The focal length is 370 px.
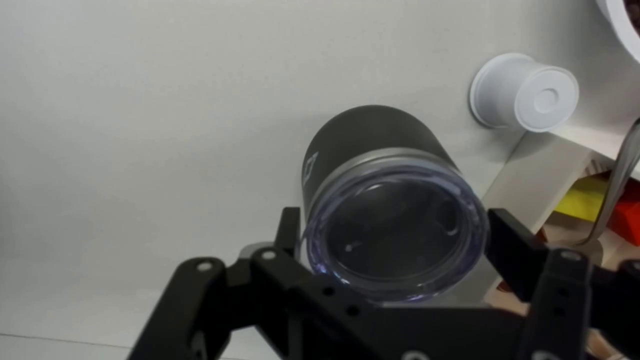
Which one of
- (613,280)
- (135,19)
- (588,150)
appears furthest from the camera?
(135,19)

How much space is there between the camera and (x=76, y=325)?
1.078 feet

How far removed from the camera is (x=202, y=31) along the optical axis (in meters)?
0.23

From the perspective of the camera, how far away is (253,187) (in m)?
0.28

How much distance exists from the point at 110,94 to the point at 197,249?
0.13 m

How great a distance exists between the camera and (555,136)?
236 millimetres

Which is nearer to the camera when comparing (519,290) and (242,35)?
(519,290)

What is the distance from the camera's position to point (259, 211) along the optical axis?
11.27 inches

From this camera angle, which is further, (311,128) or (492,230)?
(311,128)

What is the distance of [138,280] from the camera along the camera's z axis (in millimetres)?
310

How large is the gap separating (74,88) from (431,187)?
0.24 meters

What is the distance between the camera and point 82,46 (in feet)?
0.78

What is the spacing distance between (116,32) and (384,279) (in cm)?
22.4

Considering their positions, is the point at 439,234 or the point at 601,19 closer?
the point at 439,234

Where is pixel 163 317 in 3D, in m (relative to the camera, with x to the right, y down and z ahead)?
(-0.038, 0.033, 0.088)

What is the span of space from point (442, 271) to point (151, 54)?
221 millimetres

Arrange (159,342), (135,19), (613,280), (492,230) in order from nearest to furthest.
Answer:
(159,342)
(613,280)
(492,230)
(135,19)

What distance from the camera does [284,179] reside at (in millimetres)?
276

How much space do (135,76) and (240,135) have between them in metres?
0.08

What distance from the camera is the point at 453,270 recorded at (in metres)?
0.17

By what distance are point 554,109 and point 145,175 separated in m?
0.28

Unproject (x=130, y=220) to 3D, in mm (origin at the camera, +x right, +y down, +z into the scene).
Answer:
(-150, 31, 288)

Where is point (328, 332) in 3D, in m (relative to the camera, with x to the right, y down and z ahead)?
(0.001, 0.034, 0.082)
